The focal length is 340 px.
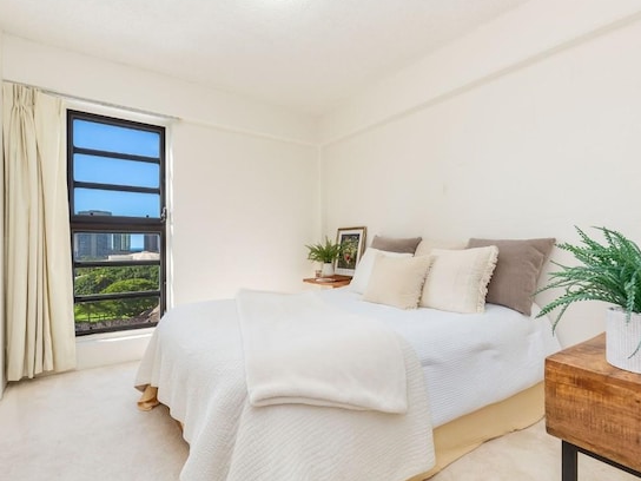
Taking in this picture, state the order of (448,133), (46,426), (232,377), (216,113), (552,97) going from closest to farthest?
1. (232,377)
2. (46,426)
3. (552,97)
4. (448,133)
5. (216,113)

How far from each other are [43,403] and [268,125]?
119 inches

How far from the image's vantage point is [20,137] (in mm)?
2441

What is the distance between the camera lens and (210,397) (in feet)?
4.00

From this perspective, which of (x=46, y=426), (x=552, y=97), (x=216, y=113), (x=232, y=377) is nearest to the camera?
(x=232, y=377)

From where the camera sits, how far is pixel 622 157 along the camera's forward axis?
1925mm

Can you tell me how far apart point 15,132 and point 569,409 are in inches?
136

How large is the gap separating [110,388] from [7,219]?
140 centimetres

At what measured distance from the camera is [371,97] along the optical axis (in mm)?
3372

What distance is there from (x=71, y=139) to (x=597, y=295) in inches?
139

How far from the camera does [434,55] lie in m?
2.77

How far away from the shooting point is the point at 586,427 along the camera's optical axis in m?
0.94

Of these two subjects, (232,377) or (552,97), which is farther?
(552,97)

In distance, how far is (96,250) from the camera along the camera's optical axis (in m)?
2.91

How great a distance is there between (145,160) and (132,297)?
127 centimetres

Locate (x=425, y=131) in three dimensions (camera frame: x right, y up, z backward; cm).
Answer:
(88, 92, -293)

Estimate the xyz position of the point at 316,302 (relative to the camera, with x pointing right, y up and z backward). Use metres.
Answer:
(-0.03, -0.38, -2.12)

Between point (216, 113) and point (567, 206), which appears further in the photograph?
point (216, 113)

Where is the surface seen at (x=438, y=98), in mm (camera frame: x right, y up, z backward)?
(939, 1130, -2781)

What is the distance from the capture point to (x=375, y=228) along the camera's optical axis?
3.44 m

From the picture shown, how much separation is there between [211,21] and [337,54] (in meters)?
0.99

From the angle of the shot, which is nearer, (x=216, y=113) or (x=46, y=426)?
(x=46, y=426)

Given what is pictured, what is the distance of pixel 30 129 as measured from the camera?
246 cm
